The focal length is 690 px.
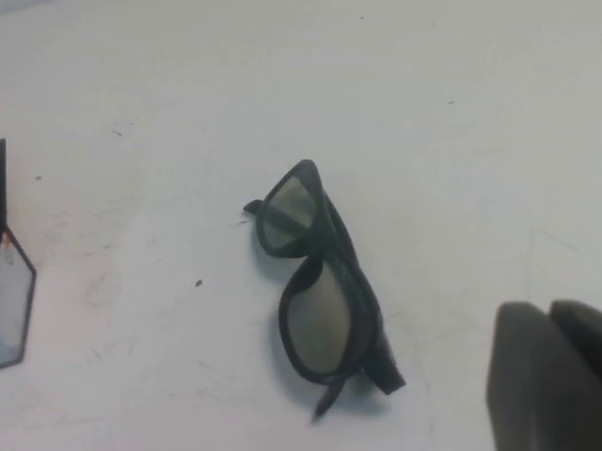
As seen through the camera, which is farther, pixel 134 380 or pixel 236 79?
pixel 236 79

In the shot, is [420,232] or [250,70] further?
[250,70]

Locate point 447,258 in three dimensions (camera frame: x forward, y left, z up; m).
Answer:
(0.321, -0.067, -0.015)

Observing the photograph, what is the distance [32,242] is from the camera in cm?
39.7

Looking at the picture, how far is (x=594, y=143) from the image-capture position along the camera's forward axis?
14.23 inches

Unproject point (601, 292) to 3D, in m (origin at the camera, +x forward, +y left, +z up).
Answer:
(0.290, -0.122, -0.027)

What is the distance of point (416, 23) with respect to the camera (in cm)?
50.0

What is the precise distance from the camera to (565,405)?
8.4 centimetres

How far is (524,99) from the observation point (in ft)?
1.323

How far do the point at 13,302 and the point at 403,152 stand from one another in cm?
21.9

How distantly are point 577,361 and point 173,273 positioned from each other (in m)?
0.277

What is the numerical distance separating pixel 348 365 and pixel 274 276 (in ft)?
0.243

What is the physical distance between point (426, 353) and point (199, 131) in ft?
0.771

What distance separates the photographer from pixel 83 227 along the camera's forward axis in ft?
1.306

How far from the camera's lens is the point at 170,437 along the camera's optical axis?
0.277 meters

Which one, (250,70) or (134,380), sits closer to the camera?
(134,380)

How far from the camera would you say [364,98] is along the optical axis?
0.440m

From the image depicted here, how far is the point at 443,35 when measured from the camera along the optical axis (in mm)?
480

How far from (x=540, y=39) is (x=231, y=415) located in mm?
314

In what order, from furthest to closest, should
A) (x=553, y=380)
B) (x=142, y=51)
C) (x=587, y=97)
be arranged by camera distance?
(x=142, y=51) > (x=587, y=97) > (x=553, y=380)

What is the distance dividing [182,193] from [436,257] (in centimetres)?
15.8

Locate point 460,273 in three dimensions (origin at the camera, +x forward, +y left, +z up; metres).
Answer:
(0.313, -0.071, -0.021)

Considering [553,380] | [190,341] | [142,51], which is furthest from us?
[142,51]
